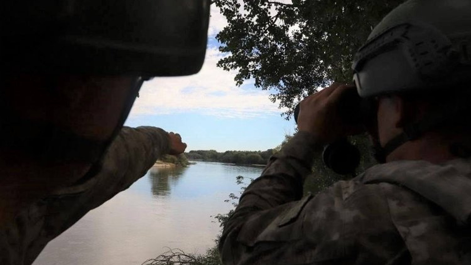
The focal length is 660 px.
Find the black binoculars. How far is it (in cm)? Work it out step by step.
Position in the image: (343, 147)
Edges: (337, 173), (356, 90)
Span in pixels = √((356 - 337)² + (173 - 90)²) = 85 px
Real span ≈ 18.0 cm
Distance from the camera = focal length · real span / span in pixels = 660 · 18.0 / 85 = 139.8 cm
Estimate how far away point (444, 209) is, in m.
1.043
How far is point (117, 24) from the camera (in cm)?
71.7
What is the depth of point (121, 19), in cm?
71.8
